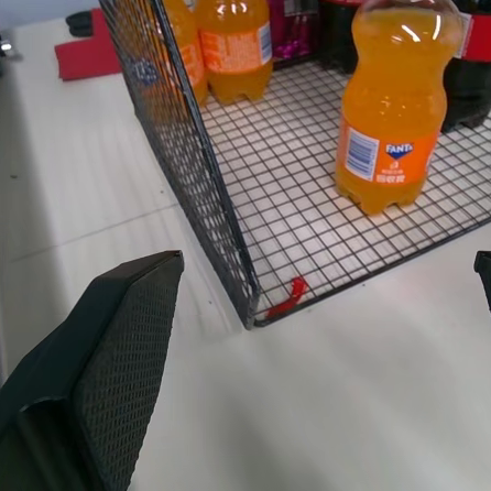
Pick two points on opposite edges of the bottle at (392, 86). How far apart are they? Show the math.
Actual size ~ 5.5 cm
Edges: (349, 80), (443, 93)
Size in pixels = sqrt((443 - 349)**2 + (93 - 80)**2) = 95 px
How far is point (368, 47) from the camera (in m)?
0.231
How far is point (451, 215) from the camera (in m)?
0.302
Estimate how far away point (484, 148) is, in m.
0.353
